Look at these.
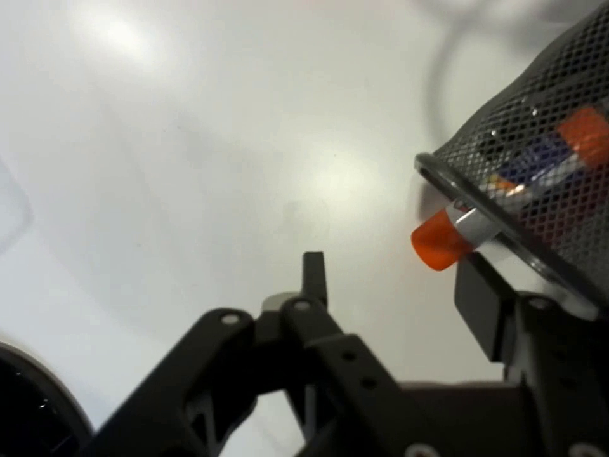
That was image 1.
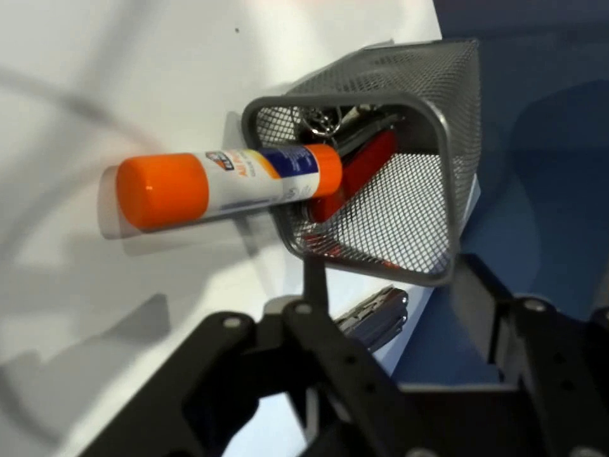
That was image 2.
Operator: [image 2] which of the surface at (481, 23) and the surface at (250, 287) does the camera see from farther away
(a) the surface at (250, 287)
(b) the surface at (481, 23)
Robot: b
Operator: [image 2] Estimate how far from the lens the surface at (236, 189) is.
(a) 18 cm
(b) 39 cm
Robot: a
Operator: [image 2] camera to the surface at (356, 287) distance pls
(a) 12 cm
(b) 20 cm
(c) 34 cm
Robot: c
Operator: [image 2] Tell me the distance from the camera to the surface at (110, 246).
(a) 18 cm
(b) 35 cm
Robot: a
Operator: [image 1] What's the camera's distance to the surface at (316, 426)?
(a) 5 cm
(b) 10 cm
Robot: b
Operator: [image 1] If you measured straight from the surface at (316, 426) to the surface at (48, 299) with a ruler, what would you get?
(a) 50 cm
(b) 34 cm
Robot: b
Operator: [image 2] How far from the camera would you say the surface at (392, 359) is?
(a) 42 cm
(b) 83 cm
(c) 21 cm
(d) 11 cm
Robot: a
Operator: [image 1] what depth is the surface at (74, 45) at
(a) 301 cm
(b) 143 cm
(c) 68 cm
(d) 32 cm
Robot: d
